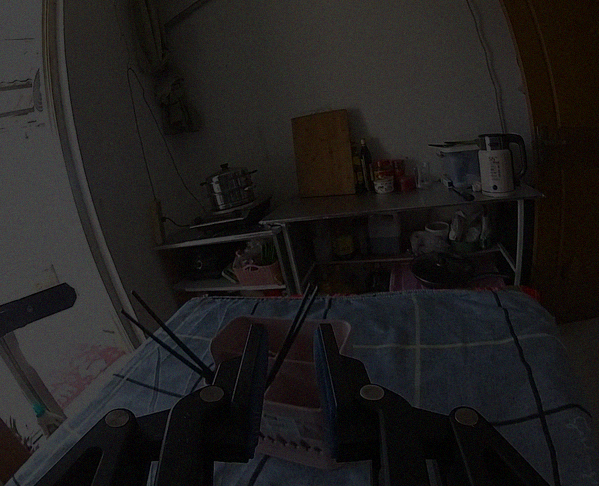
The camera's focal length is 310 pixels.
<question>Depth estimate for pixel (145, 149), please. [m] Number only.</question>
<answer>1.47</answer>
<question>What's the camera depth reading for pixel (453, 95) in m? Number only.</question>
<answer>1.29</answer>
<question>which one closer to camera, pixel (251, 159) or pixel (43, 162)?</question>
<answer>pixel (251, 159)</answer>
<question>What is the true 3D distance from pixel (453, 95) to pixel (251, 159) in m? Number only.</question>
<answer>1.17</answer>
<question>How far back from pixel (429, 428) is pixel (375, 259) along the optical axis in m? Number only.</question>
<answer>1.47</answer>
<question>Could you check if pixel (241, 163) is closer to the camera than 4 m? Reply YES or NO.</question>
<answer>YES</answer>
